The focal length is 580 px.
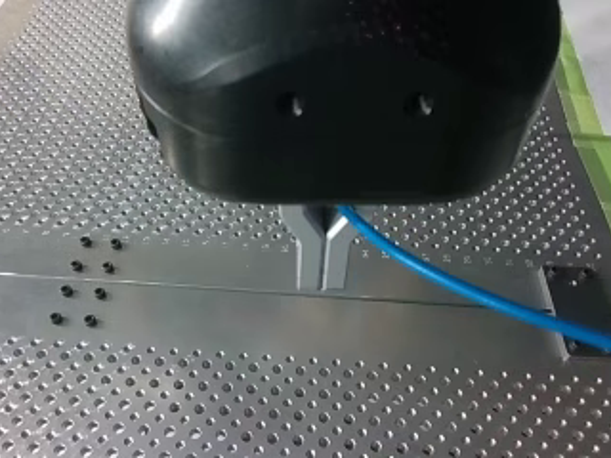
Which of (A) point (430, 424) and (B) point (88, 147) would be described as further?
(B) point (88, 147)

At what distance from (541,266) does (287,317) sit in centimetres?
25.6

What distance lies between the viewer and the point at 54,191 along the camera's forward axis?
61.1 centimetres

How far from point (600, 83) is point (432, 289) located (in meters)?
0.452

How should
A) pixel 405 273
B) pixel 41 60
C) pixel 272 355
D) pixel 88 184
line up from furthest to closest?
pixel 41 60
pixel 88 184
pixel 405 273
pixel 272 355

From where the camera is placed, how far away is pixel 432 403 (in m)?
0.474

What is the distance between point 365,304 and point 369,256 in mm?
58

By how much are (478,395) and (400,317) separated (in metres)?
0.093

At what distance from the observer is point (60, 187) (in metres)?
0.616

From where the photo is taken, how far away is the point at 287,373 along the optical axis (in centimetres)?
48.3

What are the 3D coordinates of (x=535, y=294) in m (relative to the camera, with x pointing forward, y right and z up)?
(0.555, 0.216, -0.062)

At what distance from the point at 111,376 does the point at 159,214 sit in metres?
0.187

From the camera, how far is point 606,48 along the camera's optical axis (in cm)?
87.1

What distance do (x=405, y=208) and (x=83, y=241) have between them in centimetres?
33.3

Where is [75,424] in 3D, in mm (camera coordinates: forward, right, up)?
(442, -179, -153)

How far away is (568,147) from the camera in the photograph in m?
0.705

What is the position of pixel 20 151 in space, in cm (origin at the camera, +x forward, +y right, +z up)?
(65.0, -32.4, 8.8)

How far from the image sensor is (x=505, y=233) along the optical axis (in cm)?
60.6

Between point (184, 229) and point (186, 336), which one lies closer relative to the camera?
point (186, 336)

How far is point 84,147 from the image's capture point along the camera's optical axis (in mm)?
661

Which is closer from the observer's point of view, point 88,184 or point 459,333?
point 459,333

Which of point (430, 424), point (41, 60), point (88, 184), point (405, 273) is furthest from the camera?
point (41, 60)

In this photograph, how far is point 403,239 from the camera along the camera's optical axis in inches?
23.36
